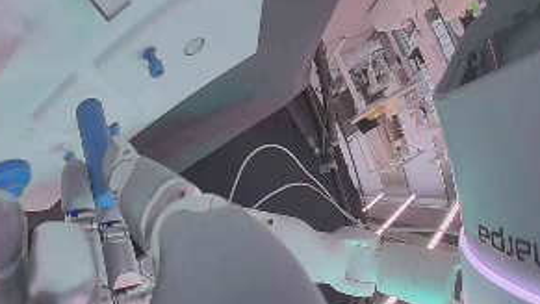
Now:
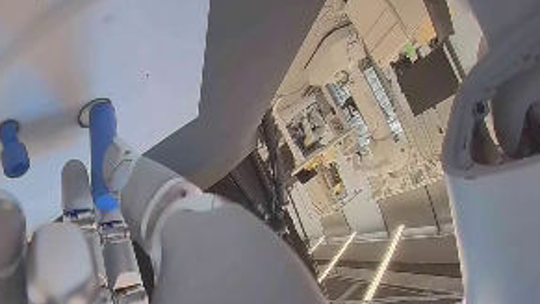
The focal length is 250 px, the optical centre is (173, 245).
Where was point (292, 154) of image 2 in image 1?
[353, 101]
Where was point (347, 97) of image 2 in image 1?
[415, 47]
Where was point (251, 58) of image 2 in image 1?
[294, 12]
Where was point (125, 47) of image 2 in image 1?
[210, 10]
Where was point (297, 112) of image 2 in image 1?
[361, 57]
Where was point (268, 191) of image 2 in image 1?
[319, 126]
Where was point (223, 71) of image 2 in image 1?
[273, 21]
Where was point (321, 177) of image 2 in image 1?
[383, 128]
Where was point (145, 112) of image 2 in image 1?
[219, 49]
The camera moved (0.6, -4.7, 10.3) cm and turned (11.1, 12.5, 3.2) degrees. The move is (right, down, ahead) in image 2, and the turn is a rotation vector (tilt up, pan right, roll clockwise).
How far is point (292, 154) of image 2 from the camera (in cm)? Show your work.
Match in image 1: (353, 101)
Lens distortion: too large to triangulate
Estimated depth ≈ 267.8 cm
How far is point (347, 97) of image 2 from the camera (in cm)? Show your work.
Match in image 1: (415, 47)
Lens distortion: too large to triangulate
Estimated depth ≈ 248.5 cm
